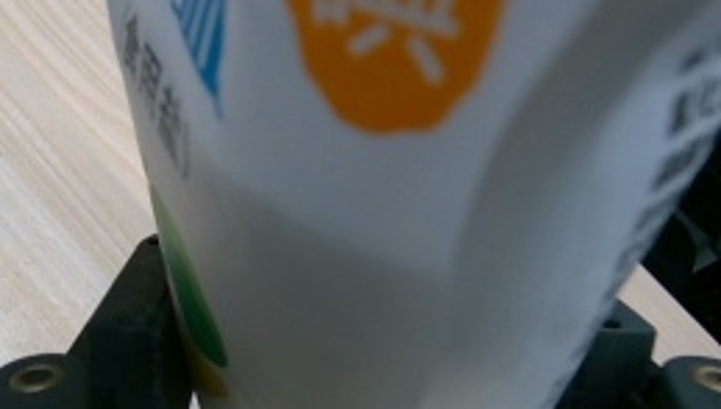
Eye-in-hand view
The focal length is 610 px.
What depth does the camera see the spot at (329,176) at?
Answer:
approximately 0.047 m
What depth does the camera see the spot at (346,385) at?
Answer:
approximately 0.059 m
What depth does the camera see the spot at (697,340) at?
Answer:
approximately 0.483 m
What depth does the camera see the spot at (90,262) at?
Answer:
approximately 0.191 m
What depth does the camera see the spot at (238,313) at?
Answer:
approximately 0.060 m
